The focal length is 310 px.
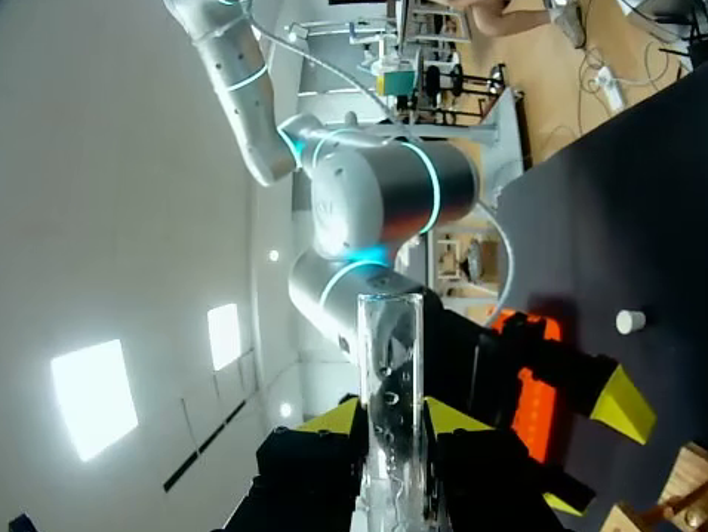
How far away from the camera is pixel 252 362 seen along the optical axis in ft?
12.262

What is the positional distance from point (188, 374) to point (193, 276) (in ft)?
2.826

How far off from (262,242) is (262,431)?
99.70 inches

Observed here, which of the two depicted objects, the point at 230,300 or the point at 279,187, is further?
the point at 279,187

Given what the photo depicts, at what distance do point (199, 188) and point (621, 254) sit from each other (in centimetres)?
308.6

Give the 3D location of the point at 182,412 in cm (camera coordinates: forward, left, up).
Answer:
(213.9, 146.4, -117.8)

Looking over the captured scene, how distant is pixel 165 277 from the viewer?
7.128 feet

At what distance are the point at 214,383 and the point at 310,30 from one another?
506.0 cm

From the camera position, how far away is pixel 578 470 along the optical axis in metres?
0.257

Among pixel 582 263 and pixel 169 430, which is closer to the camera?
pixel 582 263

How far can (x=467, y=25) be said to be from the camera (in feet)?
8.668

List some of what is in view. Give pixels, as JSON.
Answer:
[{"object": "clear glass test tube", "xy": [393, 357]}]

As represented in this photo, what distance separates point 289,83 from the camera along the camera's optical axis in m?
4.841

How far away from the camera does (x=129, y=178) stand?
1.711 m

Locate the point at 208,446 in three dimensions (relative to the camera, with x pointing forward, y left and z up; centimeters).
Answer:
(236.1, 141.7, -164.0)

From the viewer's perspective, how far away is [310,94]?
5.420 meters

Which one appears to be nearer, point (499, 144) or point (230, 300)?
point (499, 144)

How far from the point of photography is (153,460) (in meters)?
1.598
